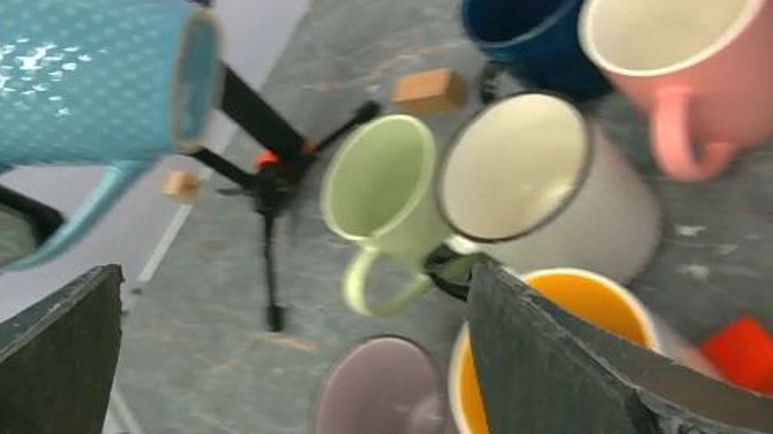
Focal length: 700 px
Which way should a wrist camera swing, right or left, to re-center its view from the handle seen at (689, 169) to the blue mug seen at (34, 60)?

left

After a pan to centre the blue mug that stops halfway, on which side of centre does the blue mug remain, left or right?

left

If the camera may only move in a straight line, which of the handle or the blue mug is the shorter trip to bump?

the blue mug

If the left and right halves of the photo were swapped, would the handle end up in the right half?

no

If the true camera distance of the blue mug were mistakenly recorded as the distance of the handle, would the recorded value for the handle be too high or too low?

too low

